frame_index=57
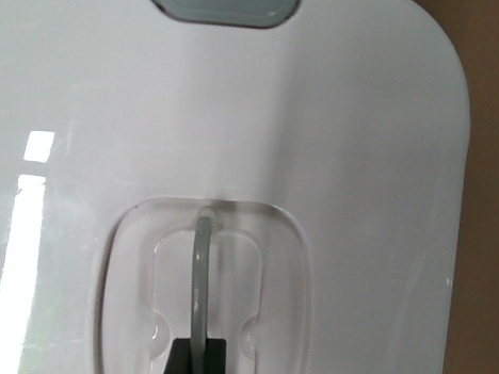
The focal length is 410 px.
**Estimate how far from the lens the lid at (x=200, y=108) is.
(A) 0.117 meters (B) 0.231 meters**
B

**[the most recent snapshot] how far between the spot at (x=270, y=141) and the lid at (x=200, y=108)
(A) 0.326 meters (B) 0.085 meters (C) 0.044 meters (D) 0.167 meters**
C

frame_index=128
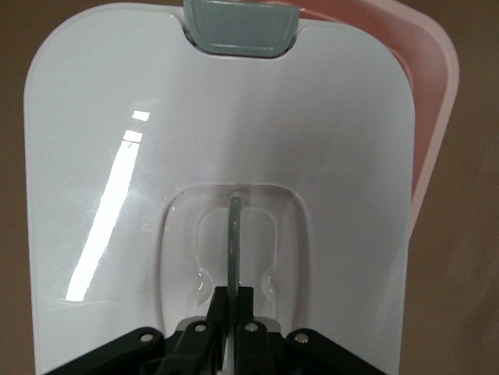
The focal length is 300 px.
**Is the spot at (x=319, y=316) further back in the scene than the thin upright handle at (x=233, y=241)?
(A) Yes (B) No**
A

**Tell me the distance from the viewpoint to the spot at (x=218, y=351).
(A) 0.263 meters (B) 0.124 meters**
B

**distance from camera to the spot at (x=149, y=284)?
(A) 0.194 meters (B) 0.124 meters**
A

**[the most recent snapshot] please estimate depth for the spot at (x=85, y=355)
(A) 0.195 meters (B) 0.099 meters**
B

